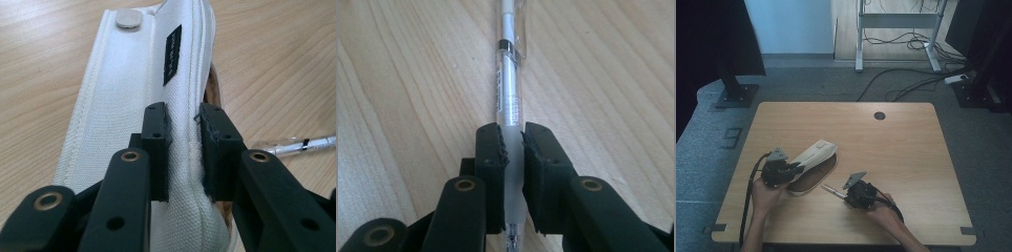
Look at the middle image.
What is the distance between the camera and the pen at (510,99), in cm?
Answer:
9.8 cm
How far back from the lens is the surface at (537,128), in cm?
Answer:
9.0 cm
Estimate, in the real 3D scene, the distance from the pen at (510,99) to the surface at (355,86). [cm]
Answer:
7.9 cm
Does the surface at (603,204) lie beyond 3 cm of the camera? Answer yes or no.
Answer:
yes
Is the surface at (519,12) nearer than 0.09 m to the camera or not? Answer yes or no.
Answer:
no
